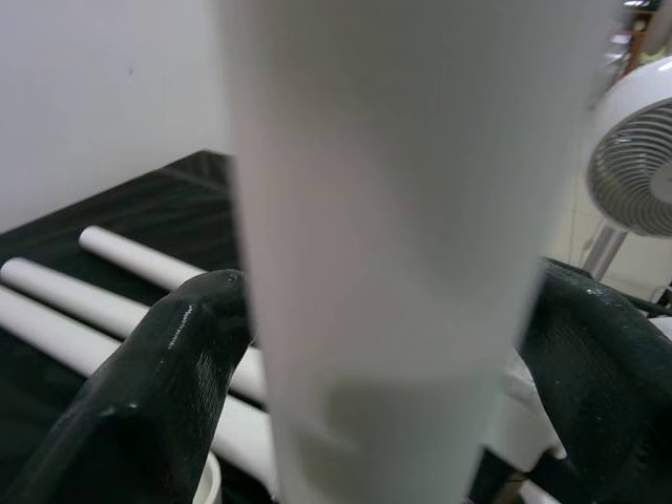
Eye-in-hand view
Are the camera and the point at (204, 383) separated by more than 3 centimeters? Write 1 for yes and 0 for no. 1
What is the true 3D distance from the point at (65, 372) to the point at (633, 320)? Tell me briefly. That's roughly 40.4 centimeters.
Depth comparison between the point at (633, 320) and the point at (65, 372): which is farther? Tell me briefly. The point at (65, 372) is the more distant one.
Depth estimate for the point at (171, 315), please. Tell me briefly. Roughly 6.9 centimeters from the viewpoint.
